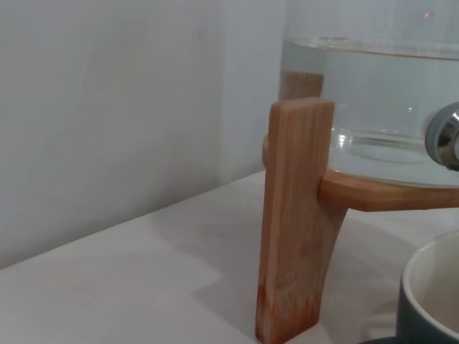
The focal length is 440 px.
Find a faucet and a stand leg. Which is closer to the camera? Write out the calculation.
Faucet: at (446, 137), depth ≈ 20.7 cm
Stand leg: at (290, 216), depth ≈ 23.1 cm
Compare the depths: 20.7 < 23.1
Closer: faucet
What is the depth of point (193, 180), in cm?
47.2
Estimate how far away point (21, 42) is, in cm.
30.1
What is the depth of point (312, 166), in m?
0.229
